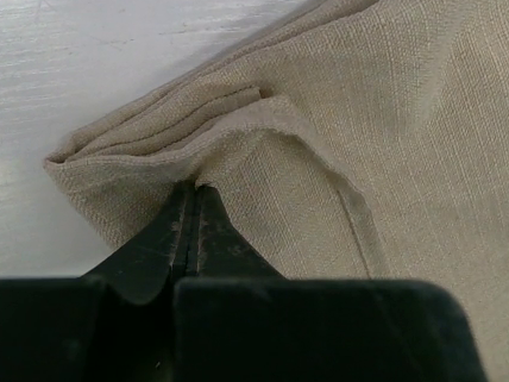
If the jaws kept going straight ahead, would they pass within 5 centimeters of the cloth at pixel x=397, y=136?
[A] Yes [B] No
B
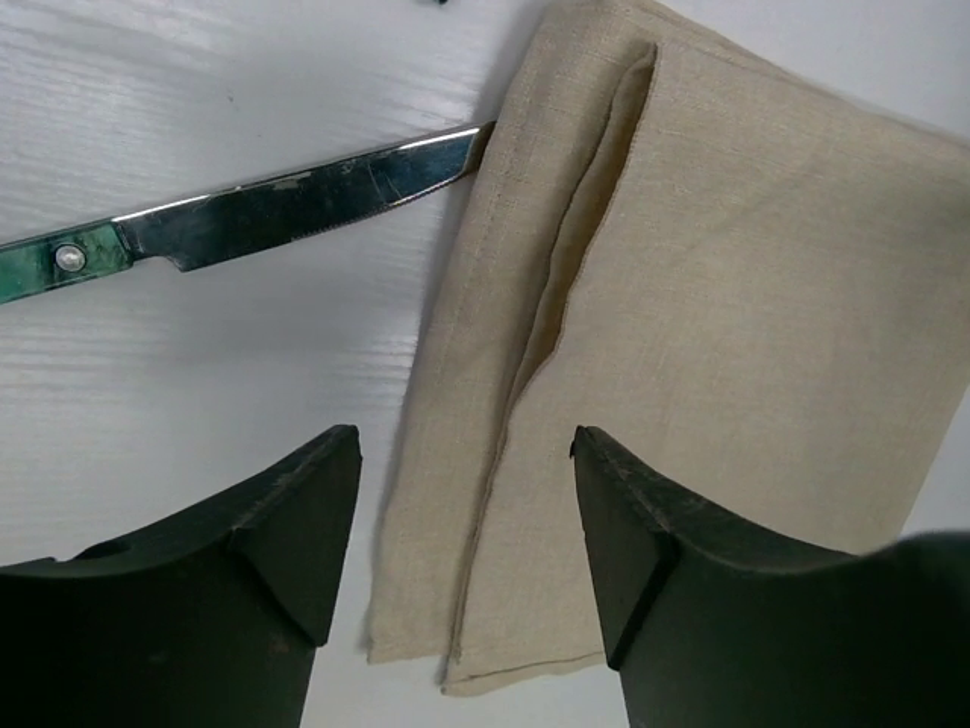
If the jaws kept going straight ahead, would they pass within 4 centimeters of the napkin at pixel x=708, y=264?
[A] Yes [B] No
B
